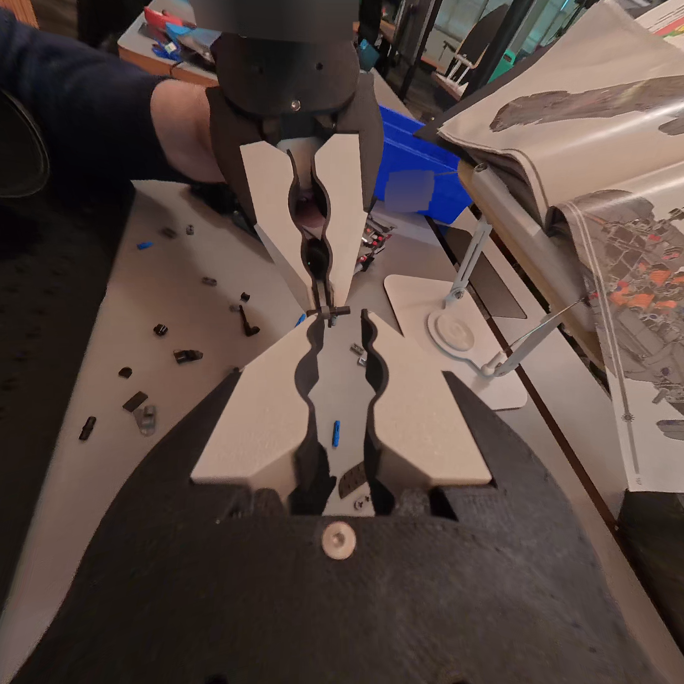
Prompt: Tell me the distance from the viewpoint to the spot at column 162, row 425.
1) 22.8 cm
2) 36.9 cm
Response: 1) 22.8 cm

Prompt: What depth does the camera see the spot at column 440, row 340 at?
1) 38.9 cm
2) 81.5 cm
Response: 1) 38.9 cm

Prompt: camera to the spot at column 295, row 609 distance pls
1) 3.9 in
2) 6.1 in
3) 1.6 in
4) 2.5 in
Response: 3) 1.6 in

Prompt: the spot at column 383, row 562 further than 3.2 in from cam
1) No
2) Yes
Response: 1) No

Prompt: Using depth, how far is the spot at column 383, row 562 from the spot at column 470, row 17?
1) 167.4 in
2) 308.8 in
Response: 2) 308.8 in

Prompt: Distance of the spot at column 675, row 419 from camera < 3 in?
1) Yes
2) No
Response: 2) No

